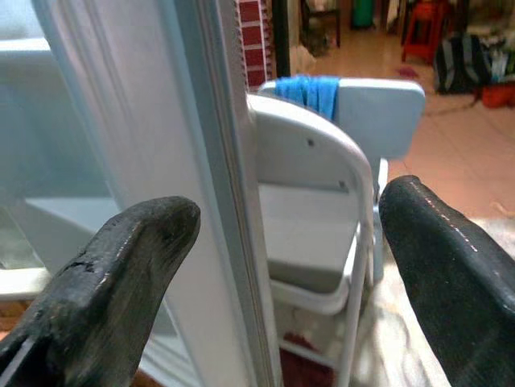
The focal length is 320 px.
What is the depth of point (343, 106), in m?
0.670
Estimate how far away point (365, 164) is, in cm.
35.8
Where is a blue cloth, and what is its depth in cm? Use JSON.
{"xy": [315, 93], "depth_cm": 66.0}
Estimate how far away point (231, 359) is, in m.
0.438
